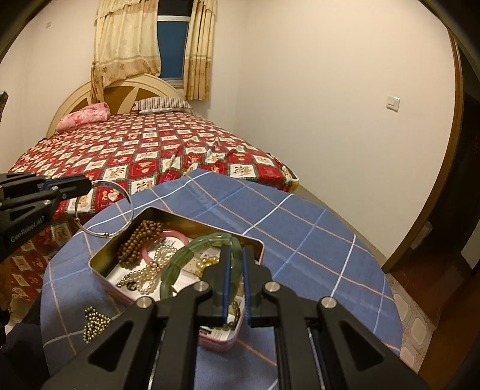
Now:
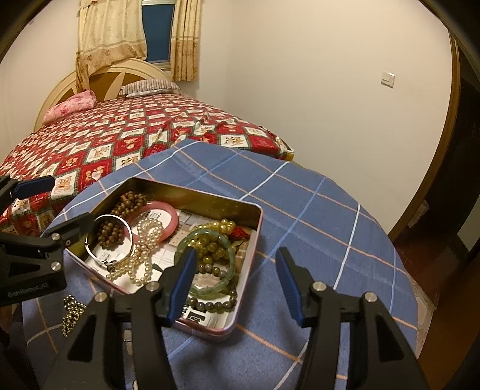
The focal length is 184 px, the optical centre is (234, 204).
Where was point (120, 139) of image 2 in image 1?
[134, 161]
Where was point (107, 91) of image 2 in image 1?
[120, 105]
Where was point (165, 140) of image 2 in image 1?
[178, 167]
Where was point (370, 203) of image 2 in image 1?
[373, 228]
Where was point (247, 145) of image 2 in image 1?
[255, 175]
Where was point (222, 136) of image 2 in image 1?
[231, 166]
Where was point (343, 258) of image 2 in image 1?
[334, 286]
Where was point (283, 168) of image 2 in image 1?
[287, 200]
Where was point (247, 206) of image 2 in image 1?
[251, 240]
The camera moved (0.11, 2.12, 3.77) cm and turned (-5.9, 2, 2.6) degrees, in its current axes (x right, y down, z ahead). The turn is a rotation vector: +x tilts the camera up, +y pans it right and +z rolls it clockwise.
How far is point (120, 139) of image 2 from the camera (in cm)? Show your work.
In image 1: (134, 161)
Lens distortion: too large to triangulate
Depth by eye ≈ 45.2 cm
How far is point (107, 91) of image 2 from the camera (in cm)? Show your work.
In image 1: (120, 105)
Lens distortion: too large to triangulate
Depth by eye ≈ 141.9 cm
